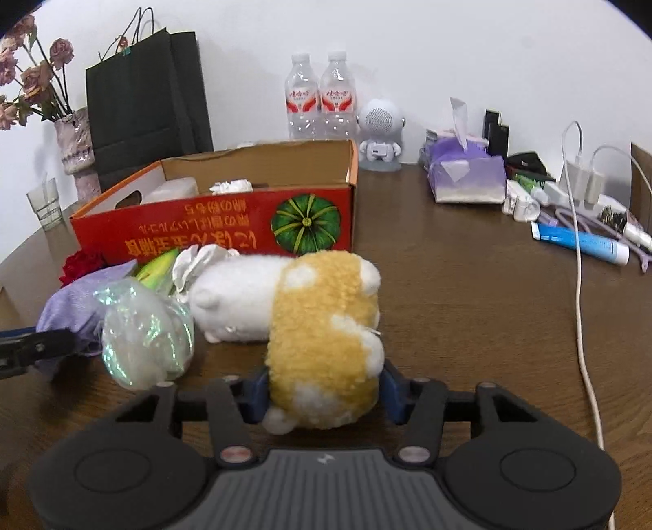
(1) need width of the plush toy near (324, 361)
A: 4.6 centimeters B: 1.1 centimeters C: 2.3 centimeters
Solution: A
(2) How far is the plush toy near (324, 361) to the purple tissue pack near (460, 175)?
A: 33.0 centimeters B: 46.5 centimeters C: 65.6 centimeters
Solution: A
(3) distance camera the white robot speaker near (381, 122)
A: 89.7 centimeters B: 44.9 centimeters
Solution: B
